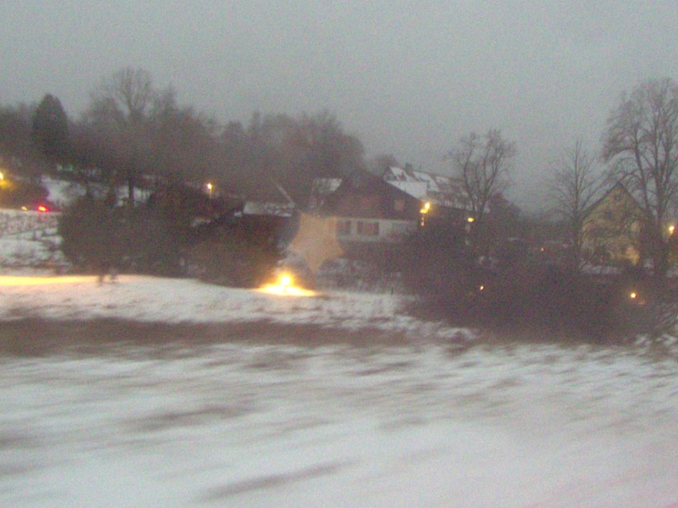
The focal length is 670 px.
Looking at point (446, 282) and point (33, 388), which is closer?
point (33, 388)

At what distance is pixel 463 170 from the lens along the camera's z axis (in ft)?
240

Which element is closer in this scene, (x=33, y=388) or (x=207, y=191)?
(x=33, y=388)

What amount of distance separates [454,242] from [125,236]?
31.6 m

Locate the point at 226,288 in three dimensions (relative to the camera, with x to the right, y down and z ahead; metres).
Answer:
(-7.88, 2.34, 47.11)

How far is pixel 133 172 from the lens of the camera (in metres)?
57.6

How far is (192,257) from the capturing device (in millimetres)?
49026

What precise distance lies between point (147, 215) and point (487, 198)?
35.4 metres

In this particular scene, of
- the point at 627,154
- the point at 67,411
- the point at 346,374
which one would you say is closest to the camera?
the point at 67,411

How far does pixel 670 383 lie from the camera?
10.3 meters

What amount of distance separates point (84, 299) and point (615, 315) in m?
27.5

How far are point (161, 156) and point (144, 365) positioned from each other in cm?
4745

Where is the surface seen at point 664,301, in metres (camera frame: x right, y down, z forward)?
(14.73, 2.06, 30.41)

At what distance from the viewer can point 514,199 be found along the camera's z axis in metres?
71.5

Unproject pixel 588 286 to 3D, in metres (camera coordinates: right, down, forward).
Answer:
(11.88, 1.51, 32.01)

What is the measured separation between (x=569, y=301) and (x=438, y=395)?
24419 millimetres

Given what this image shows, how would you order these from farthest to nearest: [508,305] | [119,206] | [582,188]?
[582,188], [119,206], [508,305]

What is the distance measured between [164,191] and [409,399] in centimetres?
5195

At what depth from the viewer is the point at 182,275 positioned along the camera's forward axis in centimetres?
5451

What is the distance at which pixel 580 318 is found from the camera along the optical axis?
28491mm

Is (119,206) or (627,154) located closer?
(119,206)

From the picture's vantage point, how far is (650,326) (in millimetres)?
32344

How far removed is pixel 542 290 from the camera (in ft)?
111
